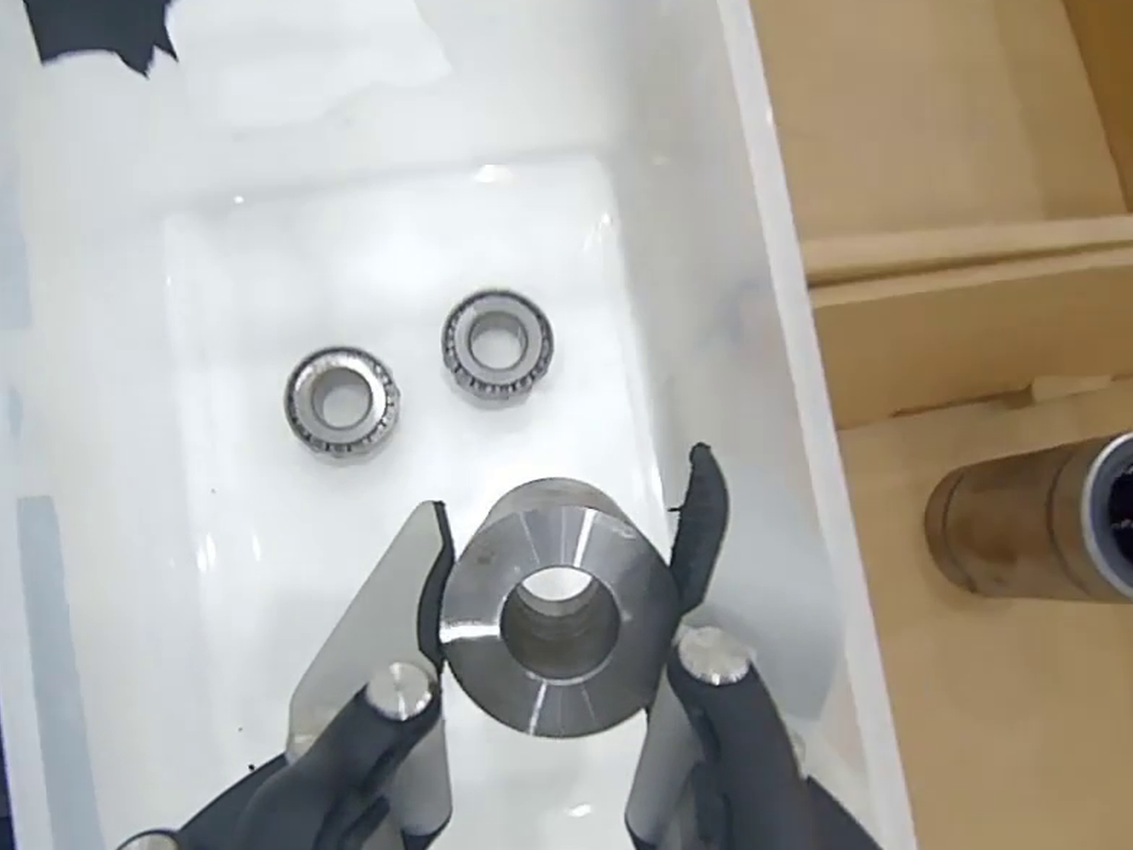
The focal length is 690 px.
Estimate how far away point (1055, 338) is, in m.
0.22
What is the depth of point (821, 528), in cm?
16.0
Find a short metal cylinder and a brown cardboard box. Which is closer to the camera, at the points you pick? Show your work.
Short metal cylinder: at (1129, 516), depth ~ 20.2 cm
Brown cardboard box: at (1078, 39), depth ~ 27.0 cm
Compare the depths: 20.2 < 27.0
Answer: short metal cylinder
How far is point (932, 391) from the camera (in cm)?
24.0
